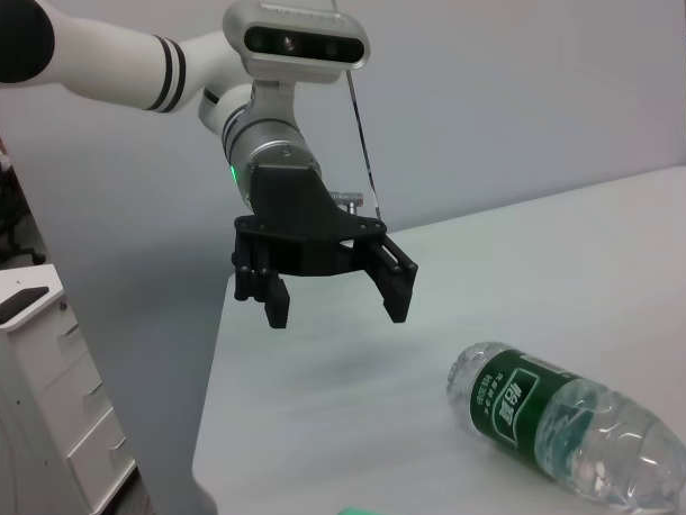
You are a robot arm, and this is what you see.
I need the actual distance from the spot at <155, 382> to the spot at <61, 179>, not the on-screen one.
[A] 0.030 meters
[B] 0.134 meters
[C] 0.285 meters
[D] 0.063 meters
[C] 0.285 meters
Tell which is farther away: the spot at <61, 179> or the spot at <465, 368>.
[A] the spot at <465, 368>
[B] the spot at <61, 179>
[B] the spot at <61, 179>
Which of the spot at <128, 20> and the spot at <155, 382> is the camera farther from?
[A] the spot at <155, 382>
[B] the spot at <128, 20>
[A] the spot at <155, 382>
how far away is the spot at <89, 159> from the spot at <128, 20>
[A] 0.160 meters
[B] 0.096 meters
[A] 0.160 meters
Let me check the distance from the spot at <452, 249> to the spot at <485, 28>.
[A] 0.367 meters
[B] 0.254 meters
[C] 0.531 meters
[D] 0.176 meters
[B] 0.254 meters
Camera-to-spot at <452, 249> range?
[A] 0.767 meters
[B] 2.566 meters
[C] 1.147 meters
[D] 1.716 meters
[A] 0.767 meters
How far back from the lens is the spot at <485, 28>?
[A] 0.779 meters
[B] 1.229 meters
[A] 0.779 meters
